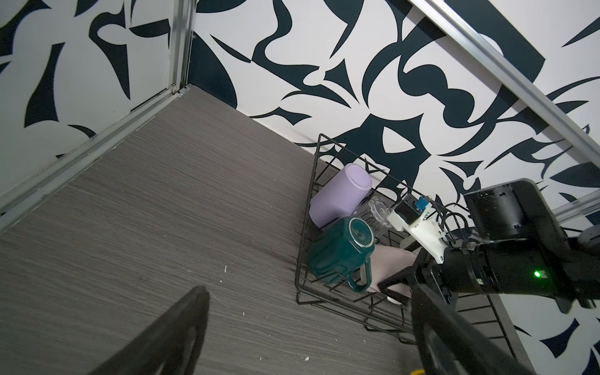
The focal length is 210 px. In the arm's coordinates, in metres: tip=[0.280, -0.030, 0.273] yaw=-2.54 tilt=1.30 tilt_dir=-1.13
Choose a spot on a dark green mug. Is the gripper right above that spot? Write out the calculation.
Dark green mug: pixel (342, 247)
Going straight down, the gripper lands at: (202, 369)
Error right in the picture ~ 0.137 m
Error up in the picture ~ 0.124 m
Picture right, in the arm's axes = (cos(yaw), sin(yaw)) = (cos(-2.54), sin(-2.54)) = (-0.824, -0.566)
Picture up, in the arm's axes = (-sin(yaw), cos(yaw)) = (0.566, -0.824)
Move = error right * picture right + error up * picture up = 0.137 * (-0.824, -0.566) + 0.124 * (0.566, -0.824) = (-0.043, -0.180) m
New position = tip + move = (0.280, -0.030) + (-0.043, -0.180) = (0.237, -0.210) m
Distance to move = sqrt((-0.043)**2 + (-0.180)**2) = 0.185 m
Lined up (within 0.02 m)? 0.185 >= 0.02, so no
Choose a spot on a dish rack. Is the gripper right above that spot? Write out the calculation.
Dish rack: pixel (367, 307)
Going straight down, the gripper lands at: (202, 369)
Error right in the picture ~ 0.280 m
Error up in the picture ~ 0.095 m
Picture right, in the arm's axes = (cos(yaw), sin(yaw)) = (cos(-2.54), sin(-2.54)) = (-0.824, -0.566)
Picture up, in the arm's axes = (-sin(yaw), cos(yaw)) = (0.566, -0.824)
Move = error right * picture right + error up * picture up = 0.280 * (-0.824, -0.566) + 0.095 * (0.566, -0.824) = (-0.177, -0.237) m
New position = tip + move = (0.280, -0.030) + (-0.177, -0.237) = (0.103, -0.267) m
Distance to move = sqrt((-0.177)**2 + (-0.237)**2) = 0.296 m
Lined up (within 0.02 m)? 0.296 >= 0.02, so no
